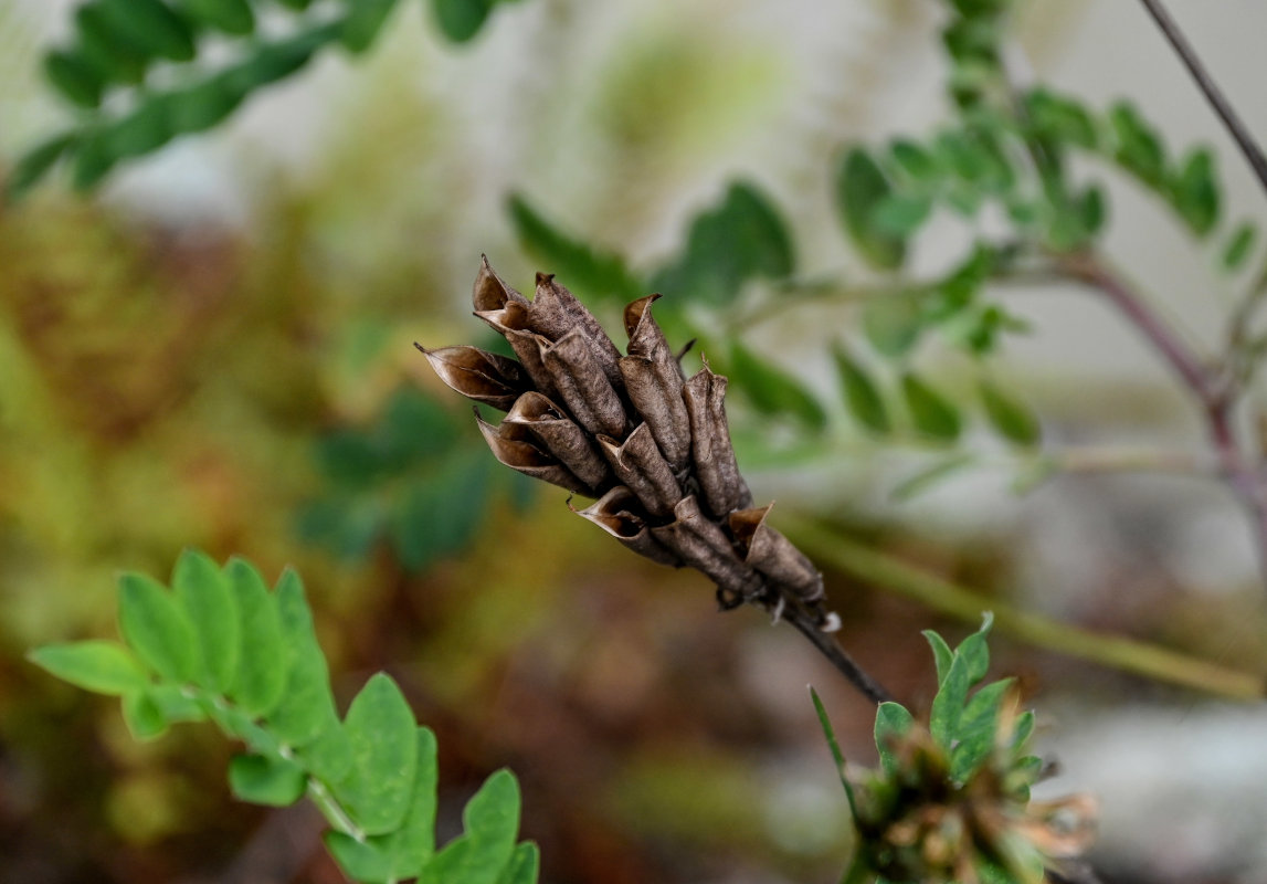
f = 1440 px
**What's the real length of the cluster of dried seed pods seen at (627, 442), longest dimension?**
Approximately 3.7 cm.

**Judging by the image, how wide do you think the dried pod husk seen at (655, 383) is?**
Around 0.4 cm across.

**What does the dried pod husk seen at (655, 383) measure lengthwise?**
1.3 cm or so.

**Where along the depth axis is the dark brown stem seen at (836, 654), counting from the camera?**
Depth: 11.7 cm.

